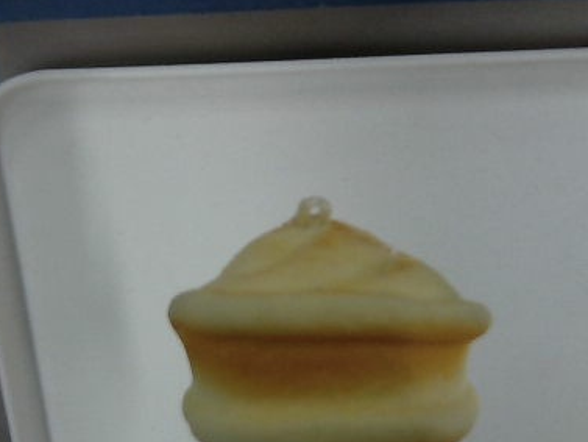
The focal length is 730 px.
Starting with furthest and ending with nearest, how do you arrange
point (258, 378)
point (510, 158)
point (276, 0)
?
point (510, 158) → point (276, 0) → point (258, 378)

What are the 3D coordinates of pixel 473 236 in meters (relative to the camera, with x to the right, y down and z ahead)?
(0.067, 0.006, 0.275)

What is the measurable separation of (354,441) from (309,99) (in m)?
0.153

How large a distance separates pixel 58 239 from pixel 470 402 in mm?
175

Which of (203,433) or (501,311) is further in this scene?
(501,311)

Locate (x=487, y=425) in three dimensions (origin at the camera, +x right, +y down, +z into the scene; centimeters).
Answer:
(8.0, 8.5, 30.3)

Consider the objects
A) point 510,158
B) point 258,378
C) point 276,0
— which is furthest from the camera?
point 510,158

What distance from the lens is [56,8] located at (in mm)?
239

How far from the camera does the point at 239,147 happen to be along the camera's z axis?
25.7cm

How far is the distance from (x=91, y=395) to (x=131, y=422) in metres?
0.020

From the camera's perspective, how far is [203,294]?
127 millimetres

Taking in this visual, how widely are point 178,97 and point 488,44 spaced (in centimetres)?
10.8

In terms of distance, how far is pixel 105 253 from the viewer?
0.266 m

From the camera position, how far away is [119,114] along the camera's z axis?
9.86 inches

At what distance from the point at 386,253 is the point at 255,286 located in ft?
0.085

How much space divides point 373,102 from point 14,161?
12.8 cm

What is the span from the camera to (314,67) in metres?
0.243

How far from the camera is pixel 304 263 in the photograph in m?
0.131

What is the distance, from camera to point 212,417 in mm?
125

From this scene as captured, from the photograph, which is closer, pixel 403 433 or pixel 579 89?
pixel 403 433

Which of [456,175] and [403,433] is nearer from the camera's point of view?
[403,433]

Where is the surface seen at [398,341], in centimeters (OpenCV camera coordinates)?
(1.8, 2.1, 12.6)

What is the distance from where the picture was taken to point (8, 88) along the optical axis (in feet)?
0.783
